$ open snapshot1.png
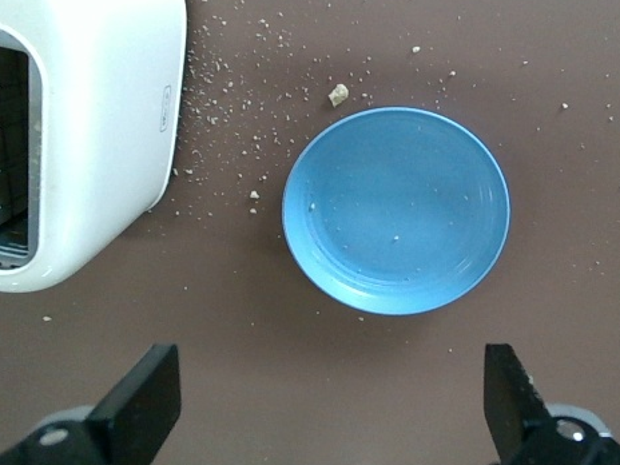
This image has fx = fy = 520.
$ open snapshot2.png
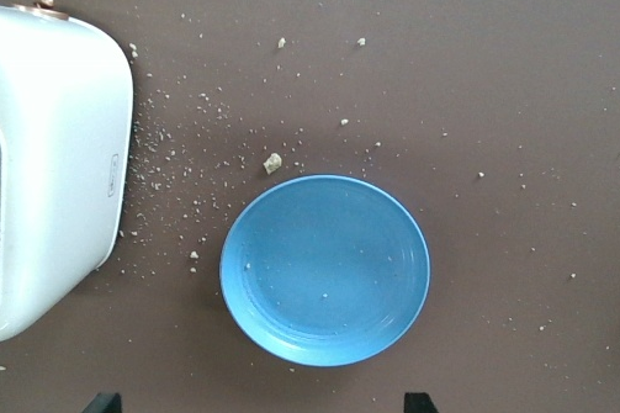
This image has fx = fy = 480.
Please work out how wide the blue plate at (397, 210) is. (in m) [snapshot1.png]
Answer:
0.196
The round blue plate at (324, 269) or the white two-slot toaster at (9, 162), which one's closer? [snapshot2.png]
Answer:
white two-slot toaster
